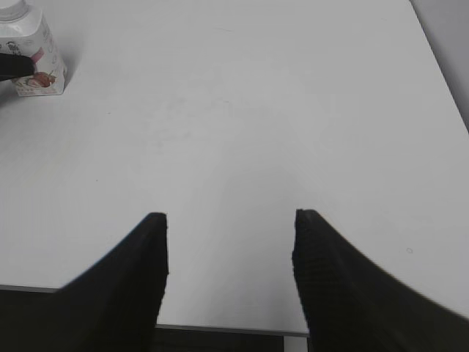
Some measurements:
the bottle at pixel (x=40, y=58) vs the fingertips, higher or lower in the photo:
higher
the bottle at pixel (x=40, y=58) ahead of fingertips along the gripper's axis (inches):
12.5
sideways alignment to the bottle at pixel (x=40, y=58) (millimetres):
206 to the left
